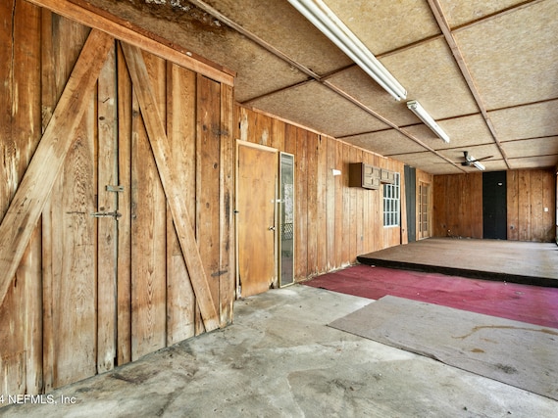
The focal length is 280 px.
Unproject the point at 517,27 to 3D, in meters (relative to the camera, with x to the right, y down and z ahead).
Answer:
(1.80, -1.37, 2.10)

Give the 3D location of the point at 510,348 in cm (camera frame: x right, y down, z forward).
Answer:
(199, 120, 239)

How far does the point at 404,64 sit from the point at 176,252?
9.06ft

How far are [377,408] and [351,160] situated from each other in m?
5.16

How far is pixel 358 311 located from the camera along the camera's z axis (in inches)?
130

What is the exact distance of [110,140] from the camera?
7.00 feet

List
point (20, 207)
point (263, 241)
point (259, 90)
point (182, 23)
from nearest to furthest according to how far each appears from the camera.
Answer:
point (20, 207), point (182, 23), point (259, 90), point (263, 241)

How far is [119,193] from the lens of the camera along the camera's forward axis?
2.19 metres

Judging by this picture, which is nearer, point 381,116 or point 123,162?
point 123,162

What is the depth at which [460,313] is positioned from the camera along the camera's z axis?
3.20m

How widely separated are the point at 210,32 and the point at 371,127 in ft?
10.8

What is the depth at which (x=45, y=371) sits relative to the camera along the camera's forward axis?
6.01ft

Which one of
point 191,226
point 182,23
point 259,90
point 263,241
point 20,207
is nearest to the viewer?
point 20,207

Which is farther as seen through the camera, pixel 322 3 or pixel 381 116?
pixel 381 116

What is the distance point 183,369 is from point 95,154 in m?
1.73

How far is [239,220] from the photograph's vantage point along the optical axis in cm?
384

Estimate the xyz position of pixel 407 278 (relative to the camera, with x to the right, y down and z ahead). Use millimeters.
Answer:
(2268, 1230, 4924)

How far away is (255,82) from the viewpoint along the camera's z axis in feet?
10.3

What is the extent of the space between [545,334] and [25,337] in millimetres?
4237

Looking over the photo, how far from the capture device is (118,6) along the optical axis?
6.58ft

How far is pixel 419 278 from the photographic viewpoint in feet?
16.1

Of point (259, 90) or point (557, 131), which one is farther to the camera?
point (557, 131)

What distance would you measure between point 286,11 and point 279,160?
2481mm
